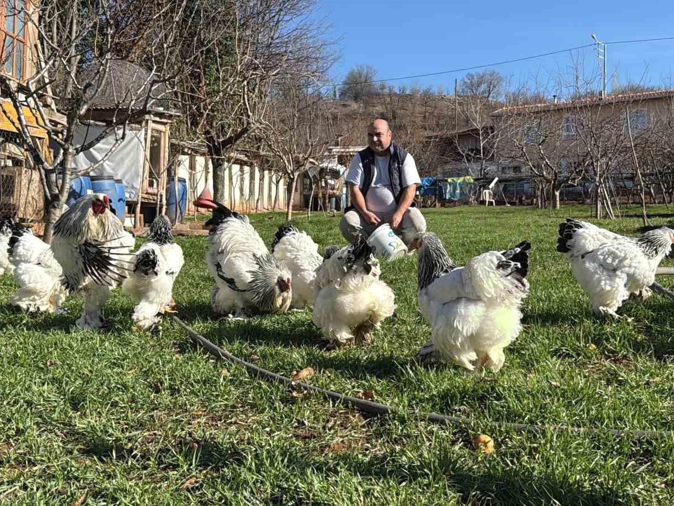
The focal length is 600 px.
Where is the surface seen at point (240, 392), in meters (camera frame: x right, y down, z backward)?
(-0.61, 0.88, -3.83)

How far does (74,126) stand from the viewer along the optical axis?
859 cm

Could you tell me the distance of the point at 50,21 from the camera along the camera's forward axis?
30.2ft

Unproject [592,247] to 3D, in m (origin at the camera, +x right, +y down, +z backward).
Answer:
(2.37, -0.06, -5.41)

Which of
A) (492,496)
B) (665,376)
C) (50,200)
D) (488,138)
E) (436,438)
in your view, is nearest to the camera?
(492,496)

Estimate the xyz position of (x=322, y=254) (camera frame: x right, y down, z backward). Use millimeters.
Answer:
(-236, 23, -9855)

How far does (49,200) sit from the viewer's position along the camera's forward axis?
8.34 m

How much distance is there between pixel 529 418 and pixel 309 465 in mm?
1230

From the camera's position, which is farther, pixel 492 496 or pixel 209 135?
pixel 209 135

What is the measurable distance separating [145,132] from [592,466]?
43.8 feet

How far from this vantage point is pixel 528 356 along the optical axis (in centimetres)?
426

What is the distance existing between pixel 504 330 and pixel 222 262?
129 inches

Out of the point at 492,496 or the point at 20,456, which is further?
the point at 20,456

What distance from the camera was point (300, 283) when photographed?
246 inches

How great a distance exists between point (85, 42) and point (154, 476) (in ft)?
47.3

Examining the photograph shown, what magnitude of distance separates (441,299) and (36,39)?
781 centimetres

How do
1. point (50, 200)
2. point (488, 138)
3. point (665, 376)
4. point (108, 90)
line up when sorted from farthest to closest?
point (488, 138) → point (108, 90) → point (50, 200) → point (665, 376)

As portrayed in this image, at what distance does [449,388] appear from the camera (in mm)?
3636

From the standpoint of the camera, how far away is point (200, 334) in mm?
5218

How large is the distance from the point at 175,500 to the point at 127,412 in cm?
110

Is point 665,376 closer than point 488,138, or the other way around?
point 665,376

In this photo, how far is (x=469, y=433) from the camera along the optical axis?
311cm

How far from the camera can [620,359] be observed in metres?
4.25
